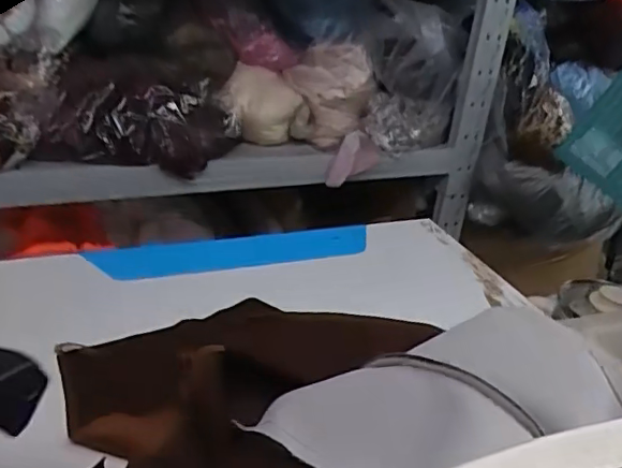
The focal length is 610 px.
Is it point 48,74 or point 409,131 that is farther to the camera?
point 409,131

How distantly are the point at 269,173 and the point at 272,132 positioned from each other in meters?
0.087

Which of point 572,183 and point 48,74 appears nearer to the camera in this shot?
point 48,74

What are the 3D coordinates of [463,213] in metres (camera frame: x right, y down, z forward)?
(0.375, -0.051, 1.498)

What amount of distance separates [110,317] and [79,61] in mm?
736

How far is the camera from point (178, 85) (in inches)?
43.91

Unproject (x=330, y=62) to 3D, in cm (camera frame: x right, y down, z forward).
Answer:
(4.3, -37.1, 132.2)

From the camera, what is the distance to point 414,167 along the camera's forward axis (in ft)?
4.500

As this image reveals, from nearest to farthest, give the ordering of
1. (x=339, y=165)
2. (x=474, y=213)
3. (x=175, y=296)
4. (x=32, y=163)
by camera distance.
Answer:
(x=175, y=296) → (x=32, y=163) → (x=339, y=165) → (x=474, y=213)

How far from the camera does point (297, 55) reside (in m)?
1.343

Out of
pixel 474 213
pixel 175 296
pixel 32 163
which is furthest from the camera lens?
pixel 474 213

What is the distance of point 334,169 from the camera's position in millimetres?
1287

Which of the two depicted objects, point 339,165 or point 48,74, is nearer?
point 48,74

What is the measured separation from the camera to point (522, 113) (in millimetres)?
1304

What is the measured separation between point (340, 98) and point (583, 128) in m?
0.675

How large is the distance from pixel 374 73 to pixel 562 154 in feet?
2.500

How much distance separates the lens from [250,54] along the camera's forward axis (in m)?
1.317

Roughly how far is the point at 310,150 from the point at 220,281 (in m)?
0.771

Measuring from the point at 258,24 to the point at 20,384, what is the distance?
3.962ft

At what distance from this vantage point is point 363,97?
135.7 cm

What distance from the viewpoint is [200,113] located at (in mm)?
1153

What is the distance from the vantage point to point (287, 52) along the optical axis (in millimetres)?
1410

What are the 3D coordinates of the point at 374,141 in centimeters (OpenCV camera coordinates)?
(13.2, -19.2, 126.0)
